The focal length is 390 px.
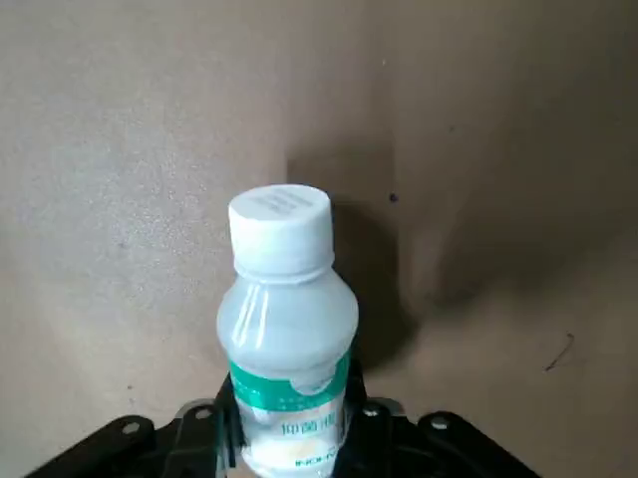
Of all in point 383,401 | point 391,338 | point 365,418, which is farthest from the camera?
point 391,338

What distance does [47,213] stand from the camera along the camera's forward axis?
0.144m

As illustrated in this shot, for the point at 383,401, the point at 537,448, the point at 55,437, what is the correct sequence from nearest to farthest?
the point at 383,401
the point at 537,448
the point at 55,437

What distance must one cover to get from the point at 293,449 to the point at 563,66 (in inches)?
5.49

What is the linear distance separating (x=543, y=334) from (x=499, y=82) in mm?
99

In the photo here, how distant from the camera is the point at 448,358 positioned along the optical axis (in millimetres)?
161

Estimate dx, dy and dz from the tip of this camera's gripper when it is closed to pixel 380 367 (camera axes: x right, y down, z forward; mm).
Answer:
(34, 0, 11)

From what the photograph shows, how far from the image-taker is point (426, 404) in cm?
17.5

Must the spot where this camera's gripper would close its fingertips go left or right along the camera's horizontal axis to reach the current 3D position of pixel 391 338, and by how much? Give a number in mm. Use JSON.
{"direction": "right", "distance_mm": 38}

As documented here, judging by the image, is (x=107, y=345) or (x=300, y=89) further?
(x=107, y=345)

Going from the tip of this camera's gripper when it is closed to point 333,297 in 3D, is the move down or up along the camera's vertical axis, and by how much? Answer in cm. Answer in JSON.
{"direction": "up", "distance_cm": 3.8}

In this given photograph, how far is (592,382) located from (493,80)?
0.439 feet

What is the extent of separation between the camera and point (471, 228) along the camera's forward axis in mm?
133

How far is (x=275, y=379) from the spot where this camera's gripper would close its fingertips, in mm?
49

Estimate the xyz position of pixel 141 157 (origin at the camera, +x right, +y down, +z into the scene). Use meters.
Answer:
(-0.061, -0.028, 0.130)

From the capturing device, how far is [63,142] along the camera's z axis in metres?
0.130

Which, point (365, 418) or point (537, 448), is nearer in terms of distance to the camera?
point (365, 418)

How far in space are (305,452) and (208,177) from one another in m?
0.096

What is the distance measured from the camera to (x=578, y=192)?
0.406ft

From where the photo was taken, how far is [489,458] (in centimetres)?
8.7

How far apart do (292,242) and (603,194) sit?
0.102 m

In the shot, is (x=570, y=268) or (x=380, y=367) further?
(x=380, y=367)

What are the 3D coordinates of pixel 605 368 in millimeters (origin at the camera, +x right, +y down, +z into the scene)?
(117, 53, 157)

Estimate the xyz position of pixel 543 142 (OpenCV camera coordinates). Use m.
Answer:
(0.068, -0.030, 0.117)

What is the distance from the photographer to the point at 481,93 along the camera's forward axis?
11.2cm

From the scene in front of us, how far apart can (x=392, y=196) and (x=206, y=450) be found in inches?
3.56

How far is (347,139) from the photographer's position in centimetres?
12.2
